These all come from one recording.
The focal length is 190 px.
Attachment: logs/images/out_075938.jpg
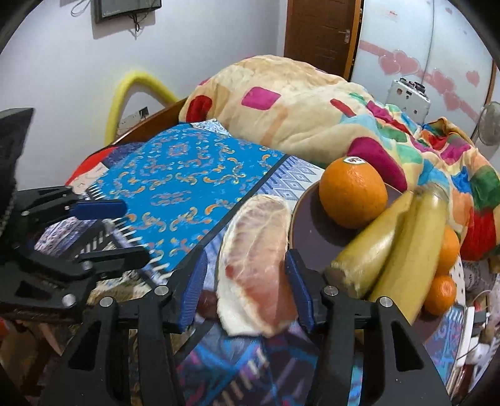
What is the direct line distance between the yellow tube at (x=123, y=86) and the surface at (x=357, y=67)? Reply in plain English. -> approx 189.6cm
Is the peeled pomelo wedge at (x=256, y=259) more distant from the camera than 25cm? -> no
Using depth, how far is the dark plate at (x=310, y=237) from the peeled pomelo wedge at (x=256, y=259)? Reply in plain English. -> Somewhere around 5.2cm.
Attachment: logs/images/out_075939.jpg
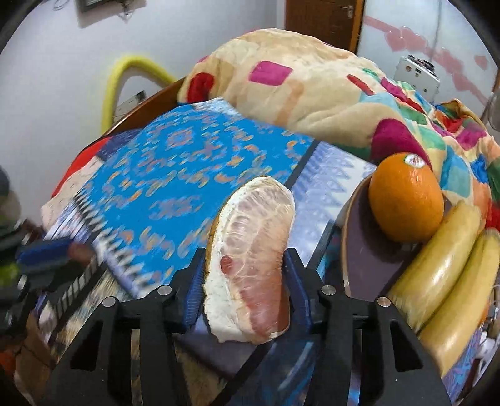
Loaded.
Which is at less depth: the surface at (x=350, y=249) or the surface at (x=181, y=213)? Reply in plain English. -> Going with the surface at (x=350, y=249).
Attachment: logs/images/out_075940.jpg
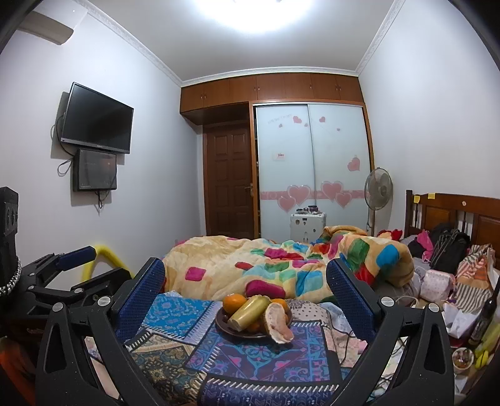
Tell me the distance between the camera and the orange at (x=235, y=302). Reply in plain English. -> The orange at (x=235, y=302) sits about 46.3cm away.
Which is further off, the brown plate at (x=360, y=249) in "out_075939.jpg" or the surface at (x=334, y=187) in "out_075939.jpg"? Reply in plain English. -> The surface at (x=334, y=187) in "out_075939.jpg" is the more distant one.
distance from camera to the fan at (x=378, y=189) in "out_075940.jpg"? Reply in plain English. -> About 157.4cm.
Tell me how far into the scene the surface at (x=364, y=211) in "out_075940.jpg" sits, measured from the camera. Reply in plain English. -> About 207.7cm.
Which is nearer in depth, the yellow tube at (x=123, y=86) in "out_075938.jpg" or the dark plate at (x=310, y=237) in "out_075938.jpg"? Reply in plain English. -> The dark plate is closer.
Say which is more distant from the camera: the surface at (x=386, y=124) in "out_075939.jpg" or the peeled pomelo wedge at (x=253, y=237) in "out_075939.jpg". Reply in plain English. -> The surface at (x=386, y=124) in "out_075939.jpg", by depth.
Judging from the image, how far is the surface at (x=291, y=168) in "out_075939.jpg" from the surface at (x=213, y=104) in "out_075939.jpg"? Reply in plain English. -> About 23.7cm.
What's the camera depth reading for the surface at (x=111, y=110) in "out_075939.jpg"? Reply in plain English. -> Maybe 77.9cm.
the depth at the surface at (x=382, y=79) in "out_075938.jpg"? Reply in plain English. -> 112.7cm, roughly.
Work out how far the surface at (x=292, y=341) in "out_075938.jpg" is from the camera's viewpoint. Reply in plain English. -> Approximately 10.8cm.
